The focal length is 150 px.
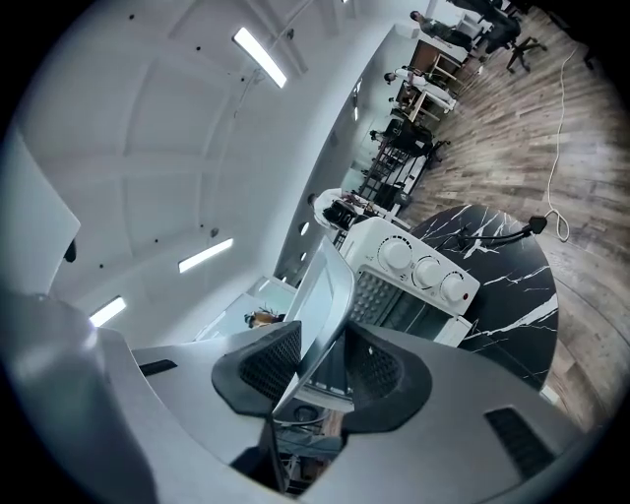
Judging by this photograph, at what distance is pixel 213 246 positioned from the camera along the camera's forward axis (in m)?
2.34

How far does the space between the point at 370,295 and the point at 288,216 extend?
329.8 cm

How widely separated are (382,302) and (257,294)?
3.66 metres

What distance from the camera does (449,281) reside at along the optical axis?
191 millimetres

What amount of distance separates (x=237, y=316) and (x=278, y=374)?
3.47m

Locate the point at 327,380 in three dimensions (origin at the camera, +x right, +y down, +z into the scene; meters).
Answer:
(0.015, 0.336, 0.313)

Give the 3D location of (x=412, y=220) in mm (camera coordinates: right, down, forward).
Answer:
(1473, -497, 2159)

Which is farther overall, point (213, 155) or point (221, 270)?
point (221, 270)

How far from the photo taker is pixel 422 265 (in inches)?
7.56

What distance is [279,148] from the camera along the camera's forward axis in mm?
2820

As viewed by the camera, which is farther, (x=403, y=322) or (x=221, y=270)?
(x=221, y=270)

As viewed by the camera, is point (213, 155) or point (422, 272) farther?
point (213, 155)

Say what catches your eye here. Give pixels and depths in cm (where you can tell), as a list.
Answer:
- round black marble table [513, 266]
- oven [409, 275]: 20.0 cm

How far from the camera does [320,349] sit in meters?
0.09

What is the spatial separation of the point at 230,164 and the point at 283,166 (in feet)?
3.68

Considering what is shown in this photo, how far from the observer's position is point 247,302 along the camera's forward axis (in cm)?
313.9

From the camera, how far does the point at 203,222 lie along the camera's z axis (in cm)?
275.0

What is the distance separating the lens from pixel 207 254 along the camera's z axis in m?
2.25
